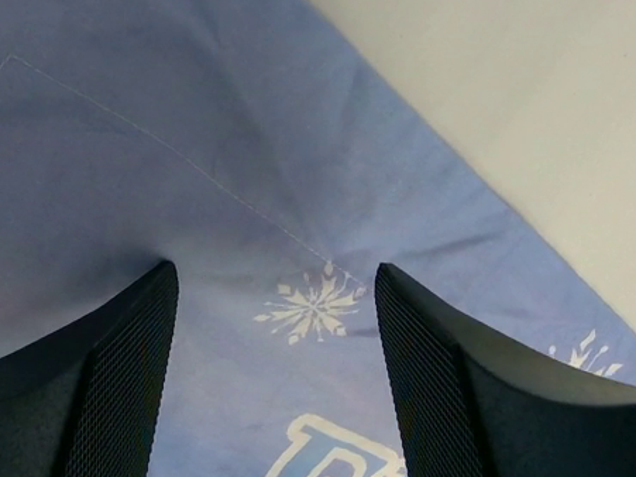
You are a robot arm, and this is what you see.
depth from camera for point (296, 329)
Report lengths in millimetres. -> That's 179 mm.
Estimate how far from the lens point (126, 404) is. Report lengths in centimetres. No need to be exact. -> Roughly 10 cm from the viewpoint.
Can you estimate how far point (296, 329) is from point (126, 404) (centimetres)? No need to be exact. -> 8 cm or so.
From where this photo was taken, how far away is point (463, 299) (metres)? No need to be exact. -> Its depth is about 0.21 m.
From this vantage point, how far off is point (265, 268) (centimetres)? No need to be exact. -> Looks like 16 cm.
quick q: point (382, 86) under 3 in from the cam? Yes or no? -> No.
